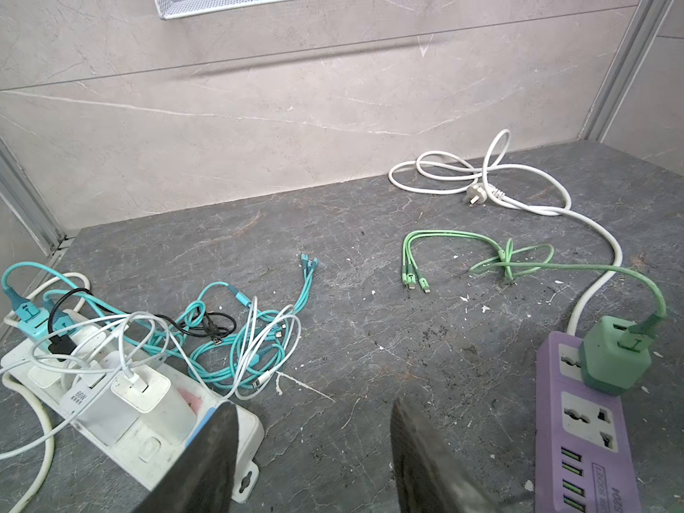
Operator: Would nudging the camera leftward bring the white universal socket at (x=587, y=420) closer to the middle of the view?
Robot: no
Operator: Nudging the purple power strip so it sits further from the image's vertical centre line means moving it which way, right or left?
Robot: right
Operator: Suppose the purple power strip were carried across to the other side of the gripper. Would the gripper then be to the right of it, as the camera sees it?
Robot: yes
